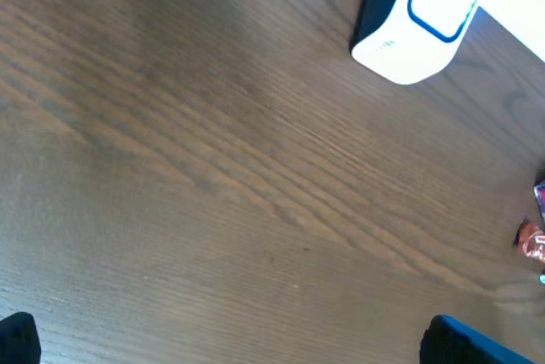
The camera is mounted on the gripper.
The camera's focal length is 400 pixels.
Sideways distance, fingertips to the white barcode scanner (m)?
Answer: right 0.17 meters
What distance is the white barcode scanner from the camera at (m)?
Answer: 0.35 meters
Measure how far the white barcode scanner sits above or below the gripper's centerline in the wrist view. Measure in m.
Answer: up 0.07 meters
